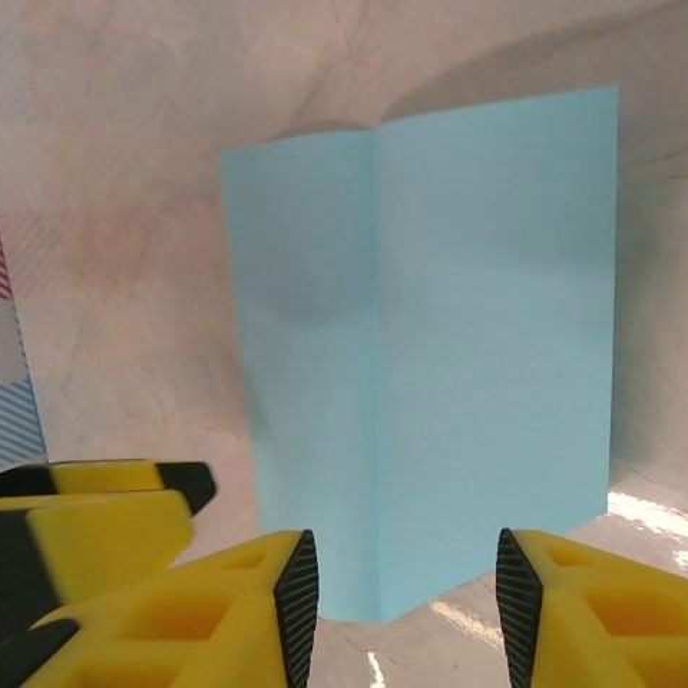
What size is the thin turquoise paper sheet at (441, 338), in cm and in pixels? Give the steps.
Physical size: about 15.7 cm
Edges: (417, 116), (467, 579)
Size in pixels = sqrt((467 - 417)^2 + (579 - 116)^2) = 466 px
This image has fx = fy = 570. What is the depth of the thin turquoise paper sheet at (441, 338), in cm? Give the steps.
Depth = focal length * physical size / size in pixels = 570 * 15.7 / 466 = 19.2 cm
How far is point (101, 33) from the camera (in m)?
0.30
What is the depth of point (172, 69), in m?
0.26
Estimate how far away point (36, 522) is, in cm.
12.7
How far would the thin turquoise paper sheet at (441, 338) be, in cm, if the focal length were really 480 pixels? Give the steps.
Depth = focal length * physical size / size in pixels = 480 * 15.7 / 466 = 16.2 cm
